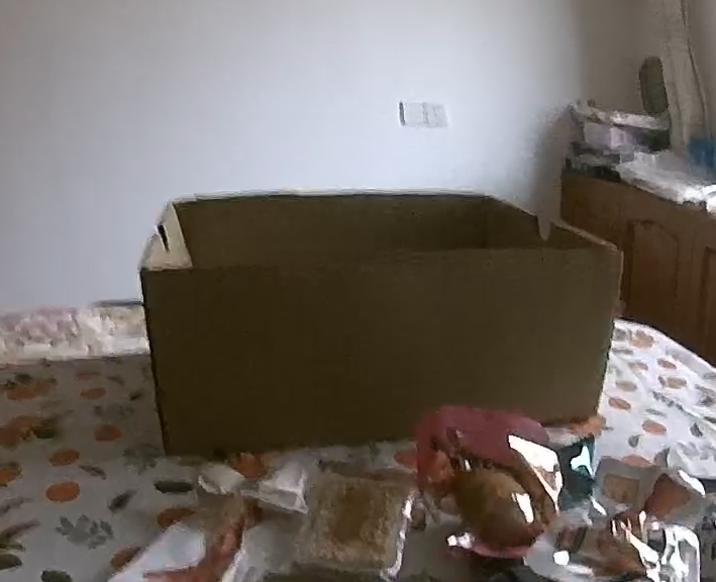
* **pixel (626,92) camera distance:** 7.8 ft
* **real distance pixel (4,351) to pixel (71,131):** 3.7 ft
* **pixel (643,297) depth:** 6.5 ft
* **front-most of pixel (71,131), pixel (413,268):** pixel (413,268)
